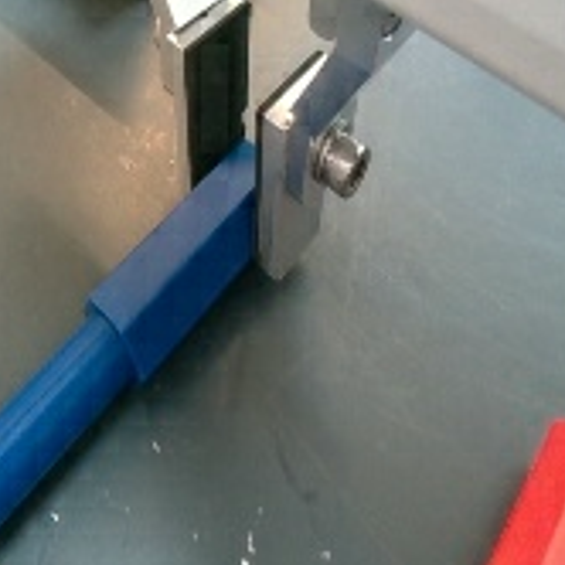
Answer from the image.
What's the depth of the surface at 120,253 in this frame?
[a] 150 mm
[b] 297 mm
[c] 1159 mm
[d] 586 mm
[a] 150 mm
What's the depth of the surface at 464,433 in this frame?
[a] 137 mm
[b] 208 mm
[a] 137 mm
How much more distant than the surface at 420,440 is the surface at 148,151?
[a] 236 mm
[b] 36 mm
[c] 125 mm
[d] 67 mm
[b] 36 mm
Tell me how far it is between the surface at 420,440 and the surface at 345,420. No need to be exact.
19 mm
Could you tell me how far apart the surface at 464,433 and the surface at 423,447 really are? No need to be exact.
11 mm
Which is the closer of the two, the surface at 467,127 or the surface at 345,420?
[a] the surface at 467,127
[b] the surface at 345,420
[b] the surface at 345,420
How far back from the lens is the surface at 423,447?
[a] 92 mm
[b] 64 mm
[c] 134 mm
[c] 134 mm
